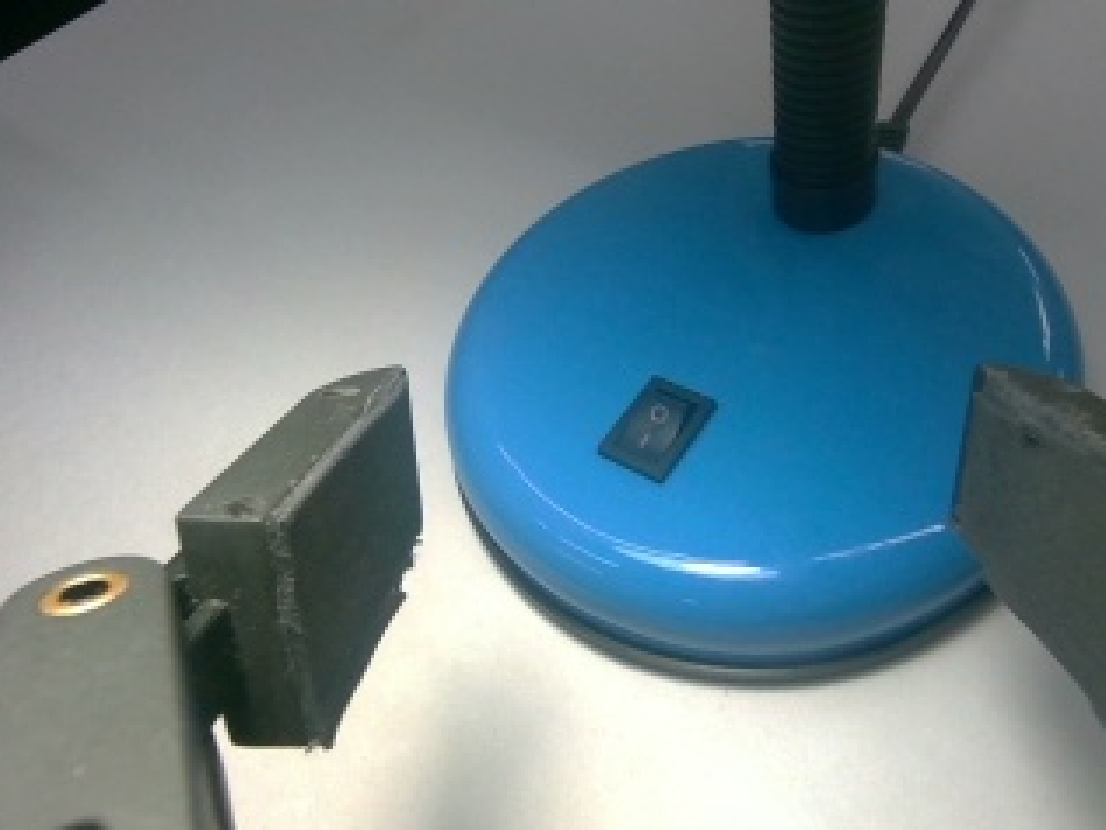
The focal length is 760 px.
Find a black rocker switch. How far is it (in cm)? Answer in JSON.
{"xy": [652, 436], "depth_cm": 15.0}
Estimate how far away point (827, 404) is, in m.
0.149
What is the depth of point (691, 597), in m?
0.135
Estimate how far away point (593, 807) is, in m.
0.136
